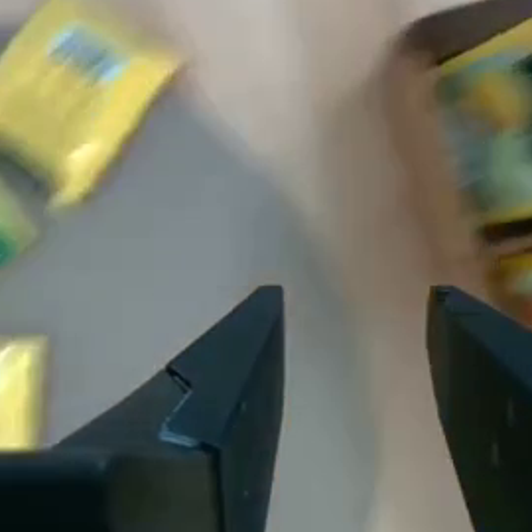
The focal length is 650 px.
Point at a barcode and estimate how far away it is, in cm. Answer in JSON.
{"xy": [77, 48], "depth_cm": 27.2}
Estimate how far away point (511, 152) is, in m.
0.217
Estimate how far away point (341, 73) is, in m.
0.276
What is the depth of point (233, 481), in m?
0.066
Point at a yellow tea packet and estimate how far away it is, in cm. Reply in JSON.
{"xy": [60, 103], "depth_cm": 26.7}
